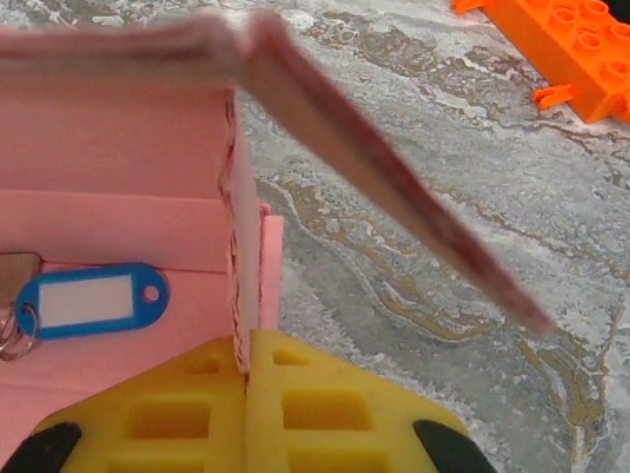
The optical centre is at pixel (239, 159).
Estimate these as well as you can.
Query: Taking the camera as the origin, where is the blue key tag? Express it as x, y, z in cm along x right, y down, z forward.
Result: (-3.7, 4.2, 16.3)
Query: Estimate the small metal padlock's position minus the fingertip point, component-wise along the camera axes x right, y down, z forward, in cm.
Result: (-7.4, 0.0, 7.6)
